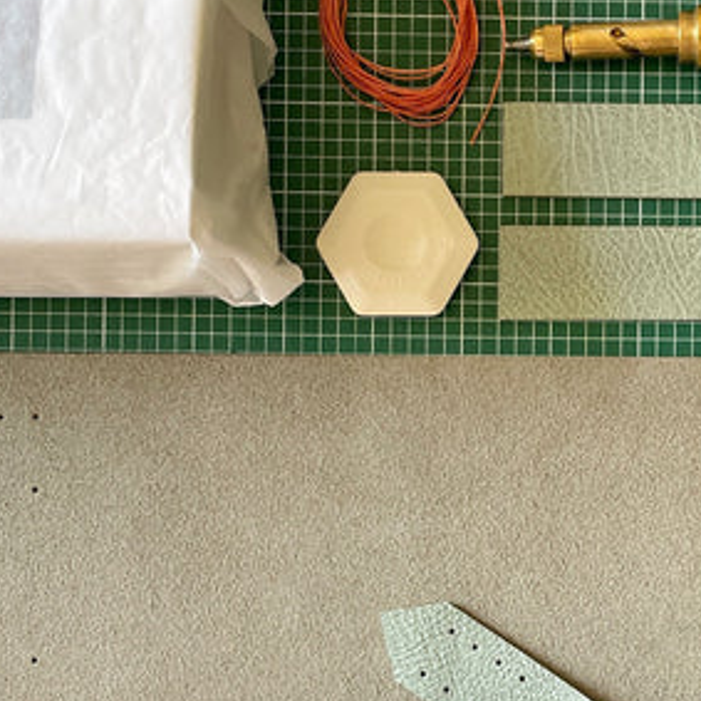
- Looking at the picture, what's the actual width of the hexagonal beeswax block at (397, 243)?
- About 4.9 cm.
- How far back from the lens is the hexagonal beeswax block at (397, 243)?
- About 69.4 cm.
